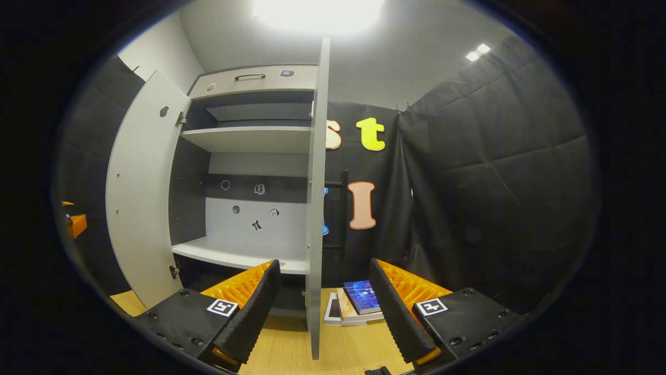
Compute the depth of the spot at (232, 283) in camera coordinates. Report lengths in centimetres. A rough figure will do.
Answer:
Looks like 9 cm.
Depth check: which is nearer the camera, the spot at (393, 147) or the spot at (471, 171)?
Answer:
the spot at (471, 171)
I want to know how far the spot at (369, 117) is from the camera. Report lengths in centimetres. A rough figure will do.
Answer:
It's roughly 115 cm from the lens.
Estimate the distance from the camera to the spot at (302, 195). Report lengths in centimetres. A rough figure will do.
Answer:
The camera is 78 cm from the spot at (302, 195).
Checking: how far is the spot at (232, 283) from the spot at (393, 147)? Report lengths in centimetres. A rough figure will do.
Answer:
My estimate is 120 cm.
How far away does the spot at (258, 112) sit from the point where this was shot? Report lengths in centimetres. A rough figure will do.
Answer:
Estimated at 67 cm.
